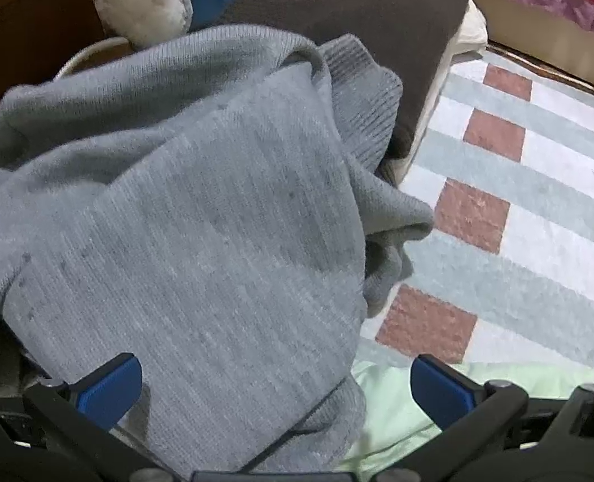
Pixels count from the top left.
i need the depth for the surface at [134, 271]
The camera sees the surface at [134, 271] at a depth of 18.1 centimetres.
What distance separates the surface at [501, 80] from the surface at [381, 434]?
Straight-line distance, the surface at [501, 80] to the surface at [381, 434]: 48.5 centimetres.
The surface at [134, 271] from the surface at [391, 349], distance?
The vector from the surface at [134, 271] to the surface at [391, 349] has a length of 20.5 centimetres.
depth of the surface at [413, 110]
The surface at [413, 110] sits 30.6 centimetres from the camera.
What's the camera depth reading for the surface at [501, 80]?
Along the camera's viewing axis, the surface at [501, 80] is 50.2 centimetres out.
How far away from the viewer does the surface at [391, 349] sit?
The estimated depth of the surface at [391, 349] from the camera is 30.9 centimetres.
When you look at this photo, can you tell me which of the two, the surface at [554, 285] or the surface at [37, 220], is positioned farther away from the camera that took it?
In terms of distance to the camera, between the surface at [554, 285] and the surface at [37, 220] the larger belongs to the surface at [554, 285].
The surface at [381, 434] — depth?
The z-distance from the camera to the surface at [381, 434] is 24.1 centimetres.
